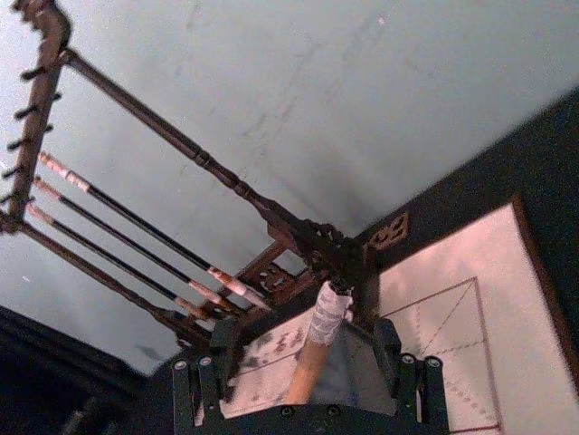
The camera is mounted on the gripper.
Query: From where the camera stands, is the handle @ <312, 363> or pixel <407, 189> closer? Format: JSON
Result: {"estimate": "handle @ <312, 363>"}
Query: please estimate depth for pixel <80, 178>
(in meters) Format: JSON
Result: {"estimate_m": 0.323}
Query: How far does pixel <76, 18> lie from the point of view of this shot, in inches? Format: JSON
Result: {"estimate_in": 13.9}
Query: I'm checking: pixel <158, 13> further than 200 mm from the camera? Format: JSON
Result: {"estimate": true}
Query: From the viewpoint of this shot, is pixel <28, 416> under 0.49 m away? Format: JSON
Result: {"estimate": false}
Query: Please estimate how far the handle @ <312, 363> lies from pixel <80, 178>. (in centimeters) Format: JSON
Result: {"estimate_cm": 27.0}
